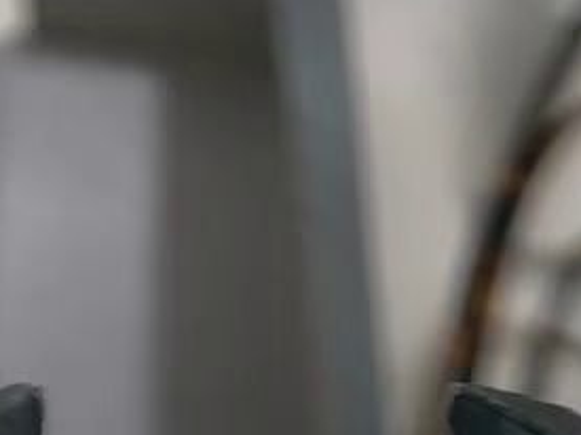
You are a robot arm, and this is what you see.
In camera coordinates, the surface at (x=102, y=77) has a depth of 6.4 inches.
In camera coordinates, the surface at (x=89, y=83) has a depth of 6.3 inches.
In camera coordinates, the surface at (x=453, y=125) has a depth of 6.7 inches.
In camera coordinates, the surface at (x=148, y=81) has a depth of 6.4 inches.
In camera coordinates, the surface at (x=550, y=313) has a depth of 6.0 inches.
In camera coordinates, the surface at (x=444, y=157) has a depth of 6.5 inches.
